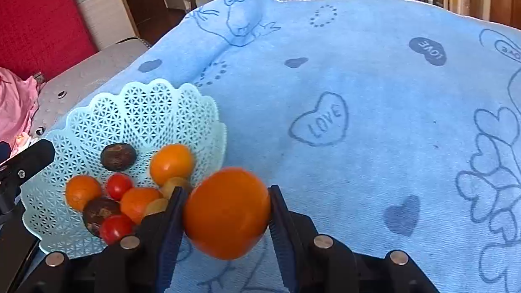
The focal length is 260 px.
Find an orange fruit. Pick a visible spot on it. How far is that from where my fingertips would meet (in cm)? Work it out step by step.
Where the fingertips would meet: pixel (228, 198), depth ≈ 12.9 cm
Orange fruit: pixel (227, 210), depth ≈ 10.0 cm
Ahead = object depth − fingertip depth = 10.0 − 12.9 = -2.9 cm
Right of the fingertips ≈ -0.1 cm
Down from the fingertips ≈ -0.3 cm
Total distance = √(ahead² + right² + down²) = √((-2.9)² + (-0.1)² + (-0.3)²) = 2.9 cm
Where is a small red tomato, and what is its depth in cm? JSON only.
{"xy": [120, 182], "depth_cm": 22.0}
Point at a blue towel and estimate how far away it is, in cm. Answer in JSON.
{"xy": [409, 125], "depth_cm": 21.2}
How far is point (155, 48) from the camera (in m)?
0.38
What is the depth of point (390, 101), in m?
0.24
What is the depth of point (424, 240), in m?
0.13
